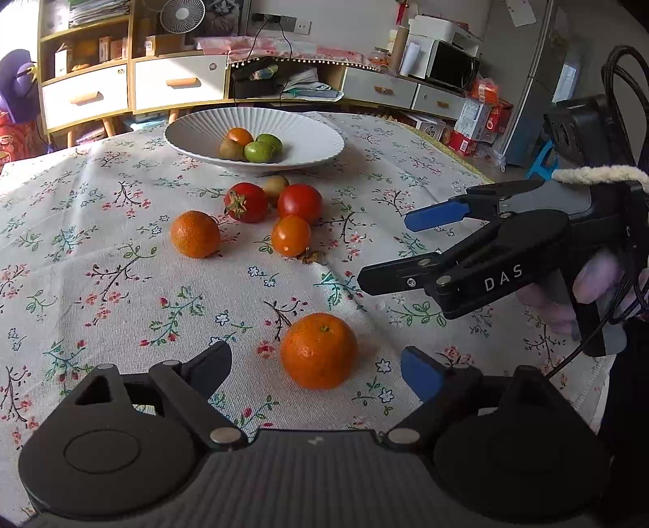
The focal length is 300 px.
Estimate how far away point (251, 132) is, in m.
0.36
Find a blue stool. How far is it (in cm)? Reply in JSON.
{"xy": [539, 167], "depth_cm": 175.7}
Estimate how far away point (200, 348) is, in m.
0.16
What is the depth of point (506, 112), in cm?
151.7
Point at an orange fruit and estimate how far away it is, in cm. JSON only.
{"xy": [319, 347], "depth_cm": 14.1}
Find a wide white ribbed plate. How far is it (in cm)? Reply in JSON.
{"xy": [197, 134], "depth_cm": 31.5}
